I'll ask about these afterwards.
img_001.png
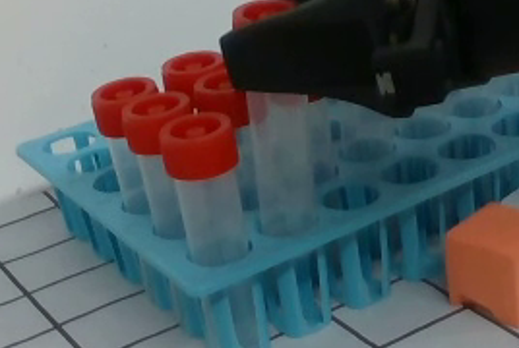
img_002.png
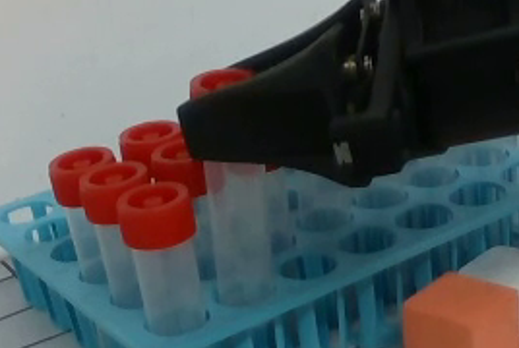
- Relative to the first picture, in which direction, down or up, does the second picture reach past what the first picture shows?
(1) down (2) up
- 2
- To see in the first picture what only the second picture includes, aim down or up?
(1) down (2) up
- 2
